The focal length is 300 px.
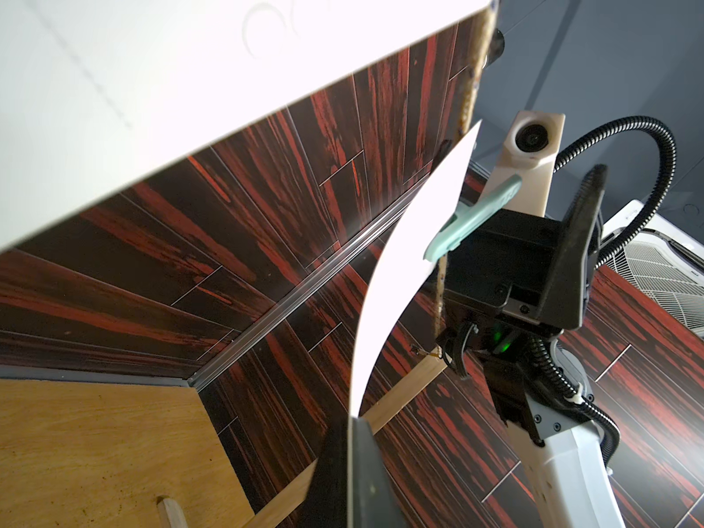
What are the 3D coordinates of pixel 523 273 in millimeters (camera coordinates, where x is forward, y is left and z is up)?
(185, -105, -5)

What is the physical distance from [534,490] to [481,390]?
385 millimetres

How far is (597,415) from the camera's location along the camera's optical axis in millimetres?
238

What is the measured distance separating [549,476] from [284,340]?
592 mm

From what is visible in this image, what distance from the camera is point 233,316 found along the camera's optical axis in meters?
0.660

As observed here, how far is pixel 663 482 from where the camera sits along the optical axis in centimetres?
55.0

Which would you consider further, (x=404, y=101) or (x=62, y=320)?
(x=404, y=101)

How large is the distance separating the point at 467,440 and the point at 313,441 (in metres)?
0.329

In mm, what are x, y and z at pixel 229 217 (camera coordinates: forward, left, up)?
(454, 190, 67)

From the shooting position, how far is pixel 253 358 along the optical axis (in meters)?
0.735

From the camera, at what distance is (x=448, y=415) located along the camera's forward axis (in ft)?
2.083

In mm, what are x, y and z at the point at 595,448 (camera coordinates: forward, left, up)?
(241, -194, -138)

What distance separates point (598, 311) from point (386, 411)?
55.7 cm

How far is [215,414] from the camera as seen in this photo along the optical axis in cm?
70.3

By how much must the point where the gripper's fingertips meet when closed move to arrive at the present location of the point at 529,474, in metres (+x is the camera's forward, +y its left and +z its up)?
(0.183, -0.167, -0.132)

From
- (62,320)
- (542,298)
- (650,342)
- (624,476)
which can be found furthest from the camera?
(650,342)

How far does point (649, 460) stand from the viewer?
56.3 centimetres

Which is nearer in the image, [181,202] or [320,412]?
[181,202]

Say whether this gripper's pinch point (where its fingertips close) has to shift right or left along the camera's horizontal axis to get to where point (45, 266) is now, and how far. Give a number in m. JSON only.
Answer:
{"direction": "left", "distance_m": 0.347}

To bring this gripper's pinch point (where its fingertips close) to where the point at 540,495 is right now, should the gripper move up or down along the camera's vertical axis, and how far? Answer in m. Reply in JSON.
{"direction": "down", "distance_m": 0.143}

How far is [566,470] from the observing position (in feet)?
0.808

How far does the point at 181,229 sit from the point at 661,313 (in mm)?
935

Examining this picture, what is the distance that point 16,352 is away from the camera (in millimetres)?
376

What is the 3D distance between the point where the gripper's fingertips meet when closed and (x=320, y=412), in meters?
0.641

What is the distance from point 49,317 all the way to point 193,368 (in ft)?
1.213

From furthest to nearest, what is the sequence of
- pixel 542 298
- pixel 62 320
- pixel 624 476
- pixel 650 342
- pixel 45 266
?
1. pixel 650 342
2. pixel 624 476
3. pixel 62 320
4. pixel 45 266
5. pixel 542 298
